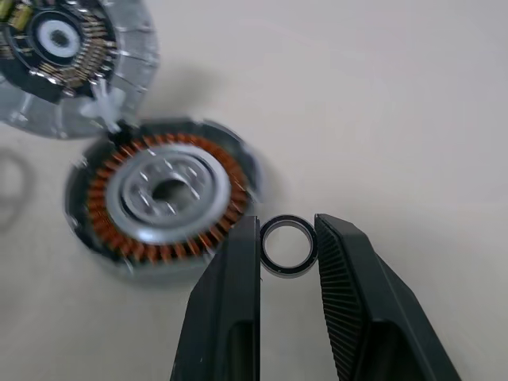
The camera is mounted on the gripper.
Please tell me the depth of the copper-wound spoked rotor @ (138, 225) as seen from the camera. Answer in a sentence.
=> Seen from the camera, the copper-wound spoked rotor @ (138, 225) lies at a depth of 13.9 cm.
